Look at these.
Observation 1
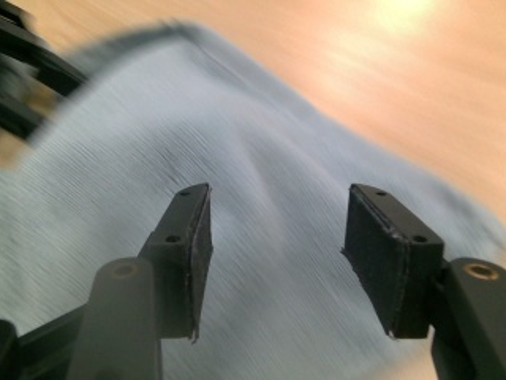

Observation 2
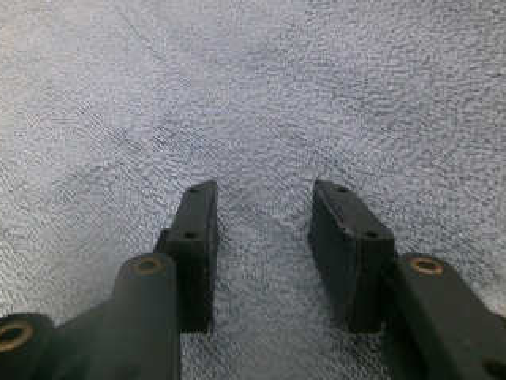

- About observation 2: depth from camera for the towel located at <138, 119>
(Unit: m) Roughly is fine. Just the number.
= 0.16
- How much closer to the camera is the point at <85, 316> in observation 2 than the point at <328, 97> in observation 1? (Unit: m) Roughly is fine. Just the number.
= 0.16
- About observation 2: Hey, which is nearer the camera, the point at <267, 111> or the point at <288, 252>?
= point at <288, 252>
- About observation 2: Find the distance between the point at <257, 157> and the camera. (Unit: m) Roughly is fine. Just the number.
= 0.14
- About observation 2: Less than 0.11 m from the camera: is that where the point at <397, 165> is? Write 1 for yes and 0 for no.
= 0
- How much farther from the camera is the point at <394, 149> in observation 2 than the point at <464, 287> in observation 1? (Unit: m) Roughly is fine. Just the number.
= 0.08
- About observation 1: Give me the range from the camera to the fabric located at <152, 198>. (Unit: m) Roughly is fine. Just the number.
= 0.18
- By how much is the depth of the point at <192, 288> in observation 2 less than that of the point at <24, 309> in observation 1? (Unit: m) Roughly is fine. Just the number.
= 0.08
